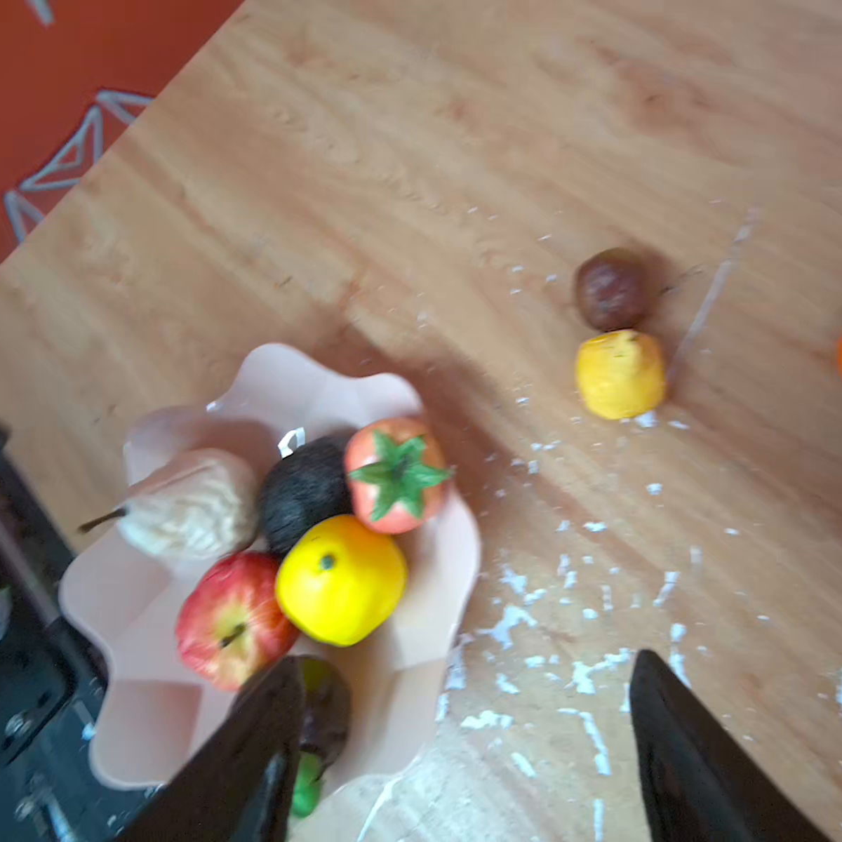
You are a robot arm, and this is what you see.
### If the camera pans right, does the brown fruit at (612, 276) leave the frame later or earlier than whatever is at the centre right now?
later

### Which sideways direction, right or left, would bring the gripper nearer to the brown fruit at (612, 276) as the camera sees it?
right

### Should someone behind the camera, looking the same way, grab the pale pink fruit bowl at (121, 591) with their right or left hand to avoid reaching across their body?
left

### With x increasing rightward, is the step dx from the pale pink fruit bowl at (121, 591) to the image centre positive?
yes

